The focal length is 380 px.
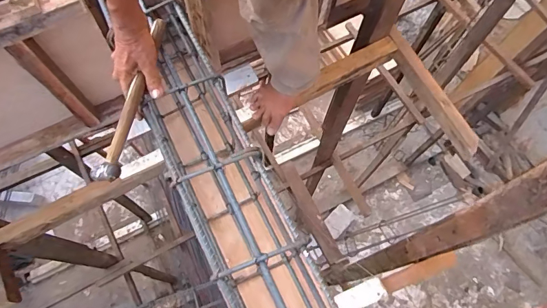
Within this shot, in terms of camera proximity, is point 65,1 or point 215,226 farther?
point 215,226

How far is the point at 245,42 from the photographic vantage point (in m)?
1.021

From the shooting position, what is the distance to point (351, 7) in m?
1.082

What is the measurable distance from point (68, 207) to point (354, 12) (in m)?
0.928

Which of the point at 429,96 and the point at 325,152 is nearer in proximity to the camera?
the point at 429,96

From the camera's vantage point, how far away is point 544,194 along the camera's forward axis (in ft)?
1.573

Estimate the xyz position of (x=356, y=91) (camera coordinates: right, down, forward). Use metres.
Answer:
(0.317, -0.244, 1.491)

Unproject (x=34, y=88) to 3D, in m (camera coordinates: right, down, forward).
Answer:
(-0.515, -0.142, 0.790)

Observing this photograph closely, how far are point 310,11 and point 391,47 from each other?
15.92 inches

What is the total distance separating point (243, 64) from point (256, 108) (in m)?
0.130

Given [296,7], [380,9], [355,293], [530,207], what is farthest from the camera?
[380,9]

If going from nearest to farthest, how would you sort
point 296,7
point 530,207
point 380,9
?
point 530,207
point 296,7
point 380,9

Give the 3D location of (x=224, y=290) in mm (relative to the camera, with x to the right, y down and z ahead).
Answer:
(-69, 189, 535)

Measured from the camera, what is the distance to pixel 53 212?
92.2cm

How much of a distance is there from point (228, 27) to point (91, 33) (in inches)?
13.15

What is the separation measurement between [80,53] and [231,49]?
0.371 meters

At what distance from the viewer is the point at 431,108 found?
1090 millimetres

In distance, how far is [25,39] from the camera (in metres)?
0.645

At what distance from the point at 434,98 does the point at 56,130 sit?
1.006m

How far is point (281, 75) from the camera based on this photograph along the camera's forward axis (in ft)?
2.878

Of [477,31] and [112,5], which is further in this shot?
[477,31]

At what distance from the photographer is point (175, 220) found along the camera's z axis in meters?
2.058

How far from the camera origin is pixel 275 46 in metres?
0.795
